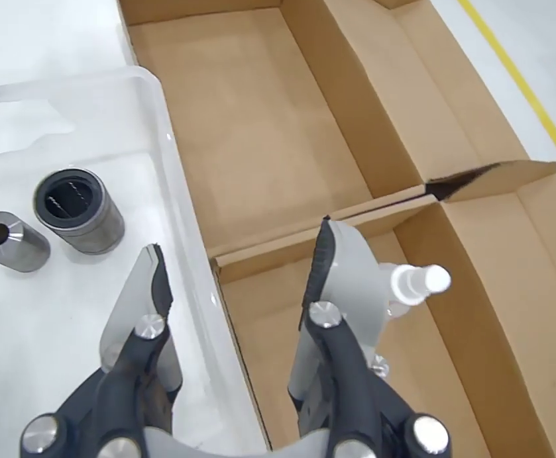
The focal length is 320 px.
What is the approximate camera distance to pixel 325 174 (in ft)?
1.180

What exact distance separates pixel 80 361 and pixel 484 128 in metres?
0.559

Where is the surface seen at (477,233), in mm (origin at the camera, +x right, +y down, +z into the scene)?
(191, 5, 314)

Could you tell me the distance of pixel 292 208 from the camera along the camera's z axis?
33.6 centimetres

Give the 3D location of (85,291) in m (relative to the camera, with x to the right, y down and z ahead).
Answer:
(-0.173, 0.056, 0.265)

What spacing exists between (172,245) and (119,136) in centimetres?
11.4

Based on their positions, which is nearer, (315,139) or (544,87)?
(315,139)

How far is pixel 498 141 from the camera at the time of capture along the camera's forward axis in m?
0.451

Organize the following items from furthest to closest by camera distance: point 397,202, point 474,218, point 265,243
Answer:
point 474,218
point 397,202
point 265,243

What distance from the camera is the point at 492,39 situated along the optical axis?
5.503 ft

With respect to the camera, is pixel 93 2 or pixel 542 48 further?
pixel 542 48

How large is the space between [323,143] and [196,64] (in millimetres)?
175

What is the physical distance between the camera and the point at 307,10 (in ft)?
1.264

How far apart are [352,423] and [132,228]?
0.920 feet

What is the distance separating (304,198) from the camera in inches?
13.54

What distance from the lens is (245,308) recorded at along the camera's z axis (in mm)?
292

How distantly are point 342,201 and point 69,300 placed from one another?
283 millimetres

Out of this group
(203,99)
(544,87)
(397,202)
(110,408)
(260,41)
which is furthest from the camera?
(544,87)

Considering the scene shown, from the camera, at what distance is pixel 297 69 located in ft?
1.314

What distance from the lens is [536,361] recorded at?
28.3cm

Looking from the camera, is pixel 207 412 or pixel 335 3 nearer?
pixel 207 412

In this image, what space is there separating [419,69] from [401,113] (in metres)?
0.171

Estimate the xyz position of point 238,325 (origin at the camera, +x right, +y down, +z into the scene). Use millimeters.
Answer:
(-37, 89, 285)
